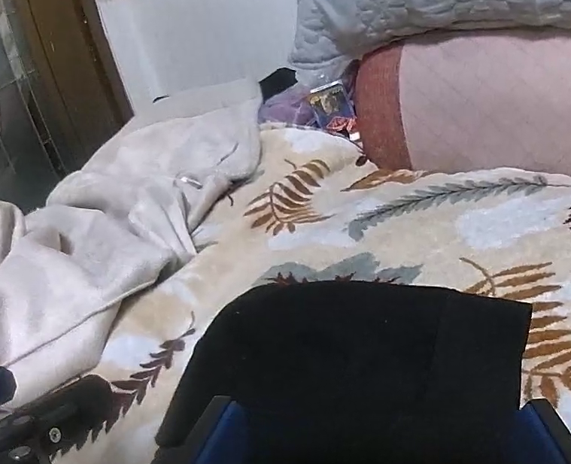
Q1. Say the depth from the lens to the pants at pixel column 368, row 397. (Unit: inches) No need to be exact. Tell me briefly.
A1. It's roughly 9 inches from the lens.

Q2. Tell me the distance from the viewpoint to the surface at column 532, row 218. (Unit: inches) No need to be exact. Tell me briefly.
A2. I'd say 16 inches.

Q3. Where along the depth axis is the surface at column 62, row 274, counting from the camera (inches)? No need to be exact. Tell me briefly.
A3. 17 inches from the camera.

